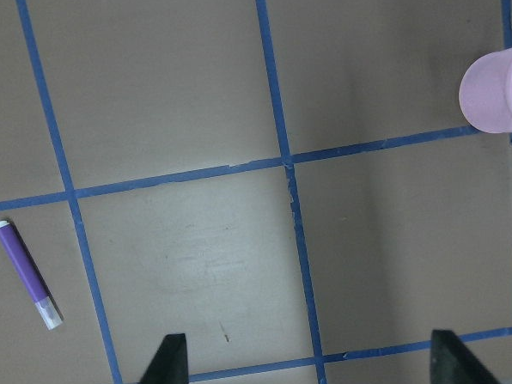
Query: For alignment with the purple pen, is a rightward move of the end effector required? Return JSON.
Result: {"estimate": false}
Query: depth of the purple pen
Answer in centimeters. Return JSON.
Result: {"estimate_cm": 43.5}
